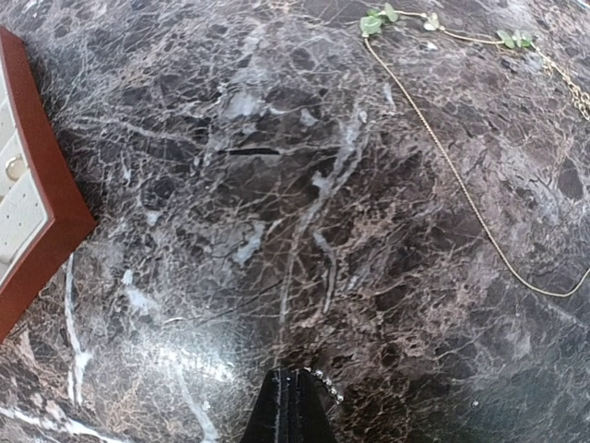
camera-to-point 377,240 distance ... 0.10 metres
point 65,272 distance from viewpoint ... 0.11 metres
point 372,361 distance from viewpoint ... 0.09 metres
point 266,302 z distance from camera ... 0.10 metres
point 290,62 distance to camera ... 0.11 metres
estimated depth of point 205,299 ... 0.10 metres
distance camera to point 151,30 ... 0.12 metres
